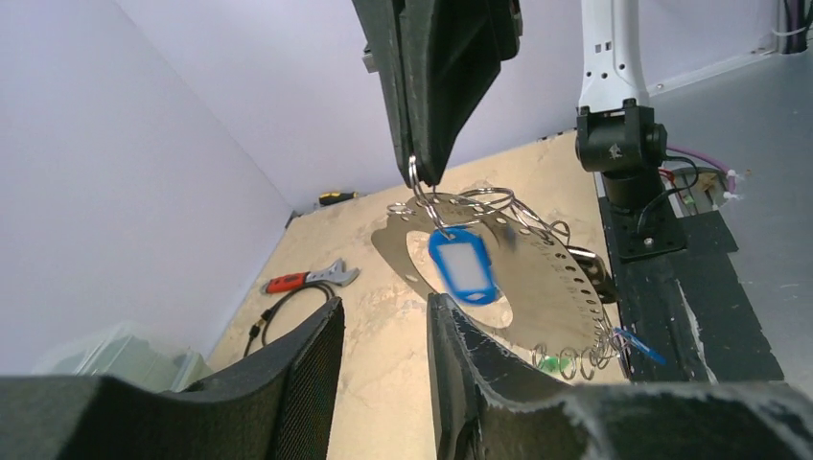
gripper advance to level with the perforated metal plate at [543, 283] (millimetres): 15
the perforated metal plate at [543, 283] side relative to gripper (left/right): right
